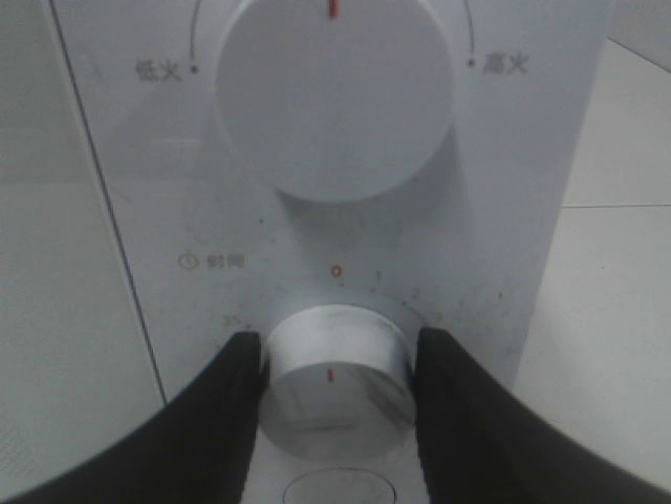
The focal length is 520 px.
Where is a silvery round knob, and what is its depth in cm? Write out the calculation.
Location: (332, 384)
Edge pixels: (337, 305), (337, 461)
Size in the image = 461 − 305 = 156 px
Real size ≈ 3.7 cm
Depth = focal length × real size ÷ size in the image = 520 × 3.7 ÷ 156 = 12.3 cm
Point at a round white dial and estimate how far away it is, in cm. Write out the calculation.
Location: (332, 99)
Edge pixels: (212, 102), (452, 102)
Size in the image = 452 − 212 = 240 px
Real size ≈ 3.6 cm
Depth = focal length × real size ÷ size in the image = 520 × 3.6 ÷ 240 = 7.8 cm
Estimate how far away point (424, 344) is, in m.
0.108
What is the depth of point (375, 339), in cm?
11.7
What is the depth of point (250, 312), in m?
0.124
